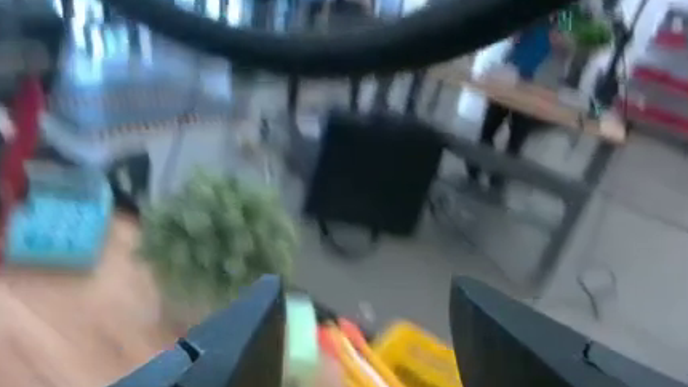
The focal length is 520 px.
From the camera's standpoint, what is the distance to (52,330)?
17.14 inches

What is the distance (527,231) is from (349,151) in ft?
4.255

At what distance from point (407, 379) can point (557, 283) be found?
93.68 inches

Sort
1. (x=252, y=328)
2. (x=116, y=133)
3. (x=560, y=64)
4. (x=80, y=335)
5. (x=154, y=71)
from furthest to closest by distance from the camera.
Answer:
(x=154, y=71)
(x=116, y=133)
(x=560, y=64)
(x=80, y=335)
(x=252, y=328)

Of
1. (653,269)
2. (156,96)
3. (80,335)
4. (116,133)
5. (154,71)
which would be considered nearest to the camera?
(80,335)

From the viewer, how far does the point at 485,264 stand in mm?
2662

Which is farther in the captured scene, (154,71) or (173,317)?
(154,71)

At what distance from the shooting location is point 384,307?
6.727ft

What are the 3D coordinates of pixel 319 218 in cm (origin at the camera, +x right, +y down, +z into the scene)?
(-11.9, 11.9, 248.9)

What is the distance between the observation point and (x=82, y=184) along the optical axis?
621 mm

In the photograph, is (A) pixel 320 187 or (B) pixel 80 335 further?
(A) pixel 320 187

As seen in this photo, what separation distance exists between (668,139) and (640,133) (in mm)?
209

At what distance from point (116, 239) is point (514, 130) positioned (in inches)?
87.14

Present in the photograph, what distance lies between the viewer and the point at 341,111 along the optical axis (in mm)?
2388

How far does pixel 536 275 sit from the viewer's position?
2644 millimetres

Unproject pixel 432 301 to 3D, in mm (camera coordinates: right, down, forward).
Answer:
(373, 456, 2204)

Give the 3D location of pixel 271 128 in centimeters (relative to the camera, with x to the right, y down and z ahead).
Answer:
(-48.0, -42.4, 343.6)

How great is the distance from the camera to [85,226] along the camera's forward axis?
542mm

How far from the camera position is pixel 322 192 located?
2.449 m

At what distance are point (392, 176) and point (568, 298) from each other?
104.0 cm

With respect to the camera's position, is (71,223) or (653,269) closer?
(71,223)

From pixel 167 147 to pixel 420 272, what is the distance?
1544mm

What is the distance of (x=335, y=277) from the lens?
215.5cm
